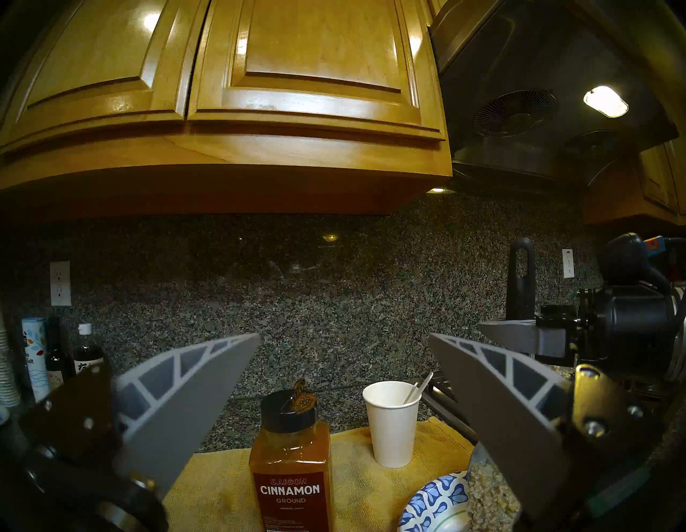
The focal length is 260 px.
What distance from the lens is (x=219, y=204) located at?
1.796 feet

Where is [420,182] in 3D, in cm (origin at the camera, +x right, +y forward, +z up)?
(14.6, 47.4, 15.6)

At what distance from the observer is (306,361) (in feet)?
2.114

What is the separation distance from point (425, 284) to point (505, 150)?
0.479 m

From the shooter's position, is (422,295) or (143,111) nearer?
(143,111)

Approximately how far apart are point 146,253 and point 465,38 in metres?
0.791

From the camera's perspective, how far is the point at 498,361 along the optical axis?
0.246 feet

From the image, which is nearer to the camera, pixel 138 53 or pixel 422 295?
pixel 138 53

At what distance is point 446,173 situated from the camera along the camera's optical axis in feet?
1.467

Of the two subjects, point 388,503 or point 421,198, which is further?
point 421,198

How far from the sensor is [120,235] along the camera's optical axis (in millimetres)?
554

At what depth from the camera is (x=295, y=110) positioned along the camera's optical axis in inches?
14.37

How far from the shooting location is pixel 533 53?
14.06 inches

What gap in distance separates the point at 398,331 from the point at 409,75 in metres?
0.591

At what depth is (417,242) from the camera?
73.6 cm

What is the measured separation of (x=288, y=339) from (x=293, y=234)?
0.263 meters

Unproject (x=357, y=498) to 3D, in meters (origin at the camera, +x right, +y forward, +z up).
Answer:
(0.019, 0.292, -0.295)
